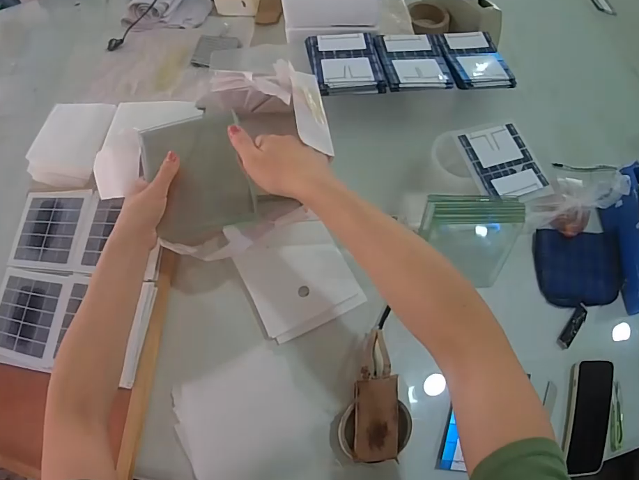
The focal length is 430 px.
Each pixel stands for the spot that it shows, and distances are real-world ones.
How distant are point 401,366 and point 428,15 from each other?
65.7cm

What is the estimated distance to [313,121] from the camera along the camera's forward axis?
47.6cm

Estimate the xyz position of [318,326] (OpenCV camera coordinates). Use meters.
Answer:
(0.002, 0.112, 0.557)

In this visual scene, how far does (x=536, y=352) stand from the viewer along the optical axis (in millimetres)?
541

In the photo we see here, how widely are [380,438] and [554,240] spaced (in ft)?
1.297

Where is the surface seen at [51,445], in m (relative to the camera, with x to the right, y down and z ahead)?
(-0.219, 0.194, 0.295)

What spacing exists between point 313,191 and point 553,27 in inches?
40.74

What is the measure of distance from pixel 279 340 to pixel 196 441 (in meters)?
0.167

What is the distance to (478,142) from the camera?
1.914 ft

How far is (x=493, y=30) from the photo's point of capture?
713 mm

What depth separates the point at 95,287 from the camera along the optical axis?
393 mm

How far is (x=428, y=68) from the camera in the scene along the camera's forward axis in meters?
0.625

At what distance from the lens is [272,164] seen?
419mm

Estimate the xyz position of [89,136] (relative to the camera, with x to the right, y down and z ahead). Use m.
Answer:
(-0.373, -0.170, 0.613)

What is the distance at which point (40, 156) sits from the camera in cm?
59.9

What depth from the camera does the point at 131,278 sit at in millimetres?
433
